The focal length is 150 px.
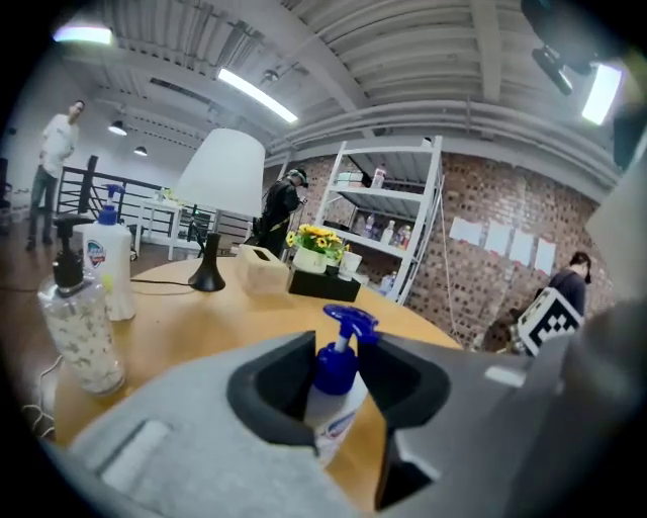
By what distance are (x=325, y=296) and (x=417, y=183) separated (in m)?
1.63

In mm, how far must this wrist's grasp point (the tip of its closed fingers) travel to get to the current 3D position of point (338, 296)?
425

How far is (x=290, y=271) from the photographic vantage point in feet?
1.59

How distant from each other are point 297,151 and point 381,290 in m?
3.38

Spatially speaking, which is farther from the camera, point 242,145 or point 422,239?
point 422,239

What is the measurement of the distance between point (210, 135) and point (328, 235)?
17.07 inches

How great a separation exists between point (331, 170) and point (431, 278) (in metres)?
2.14

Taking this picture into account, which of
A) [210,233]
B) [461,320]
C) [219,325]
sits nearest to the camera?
[219,325]

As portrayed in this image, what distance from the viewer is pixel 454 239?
1.22 meters

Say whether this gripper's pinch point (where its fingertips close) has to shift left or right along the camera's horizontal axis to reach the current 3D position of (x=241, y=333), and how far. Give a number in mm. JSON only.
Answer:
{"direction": "left", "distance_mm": 169}

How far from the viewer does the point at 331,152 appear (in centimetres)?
234.9

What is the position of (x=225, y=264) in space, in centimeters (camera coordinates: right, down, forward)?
(-38.2, 2.9, 48.8)

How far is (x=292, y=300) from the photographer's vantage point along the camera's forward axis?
0.42 m

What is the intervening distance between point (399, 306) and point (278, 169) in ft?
12.61

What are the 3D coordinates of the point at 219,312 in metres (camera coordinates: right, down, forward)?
(-0.226, 0.113, 0.259)

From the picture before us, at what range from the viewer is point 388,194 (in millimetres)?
1065

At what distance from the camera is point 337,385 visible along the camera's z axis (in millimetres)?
81

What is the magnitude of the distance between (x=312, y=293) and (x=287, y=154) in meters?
3.57

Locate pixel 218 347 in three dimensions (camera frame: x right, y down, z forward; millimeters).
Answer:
(-173, 141, 183)

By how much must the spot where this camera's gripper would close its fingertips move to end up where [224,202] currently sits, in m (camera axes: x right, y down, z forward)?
(-0.208, -0.155, 0.134)

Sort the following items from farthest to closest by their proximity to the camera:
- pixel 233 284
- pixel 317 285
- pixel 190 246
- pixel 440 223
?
pixel 190 246 > pixel 440 223 > pixel 317 285 > pixel 233 284

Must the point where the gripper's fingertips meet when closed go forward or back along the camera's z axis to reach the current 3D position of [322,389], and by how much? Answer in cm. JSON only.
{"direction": "back", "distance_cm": 2.7}

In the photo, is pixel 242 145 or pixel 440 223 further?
pixel 440 223

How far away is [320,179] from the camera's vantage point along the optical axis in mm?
2416

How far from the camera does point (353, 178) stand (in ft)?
4.31

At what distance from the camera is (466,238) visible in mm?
1148

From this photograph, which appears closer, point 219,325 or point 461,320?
point 219,325
